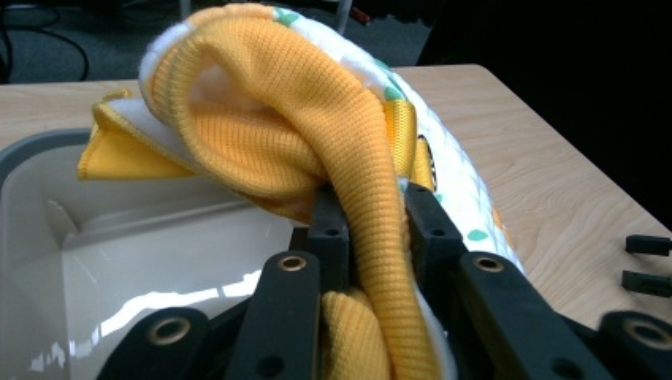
Can you tell if the spot at (24, 18) is more than 0.57m away from the camera?
Yes.

closer one? the spot at (374, 314) / the spot at (105, 67)
The spot at (374, 314).

How far away does the spot at (447, 257) sit from the point where this was shot?
~0.076m.

distance camera the spot at (89, 219)
~0.261m.

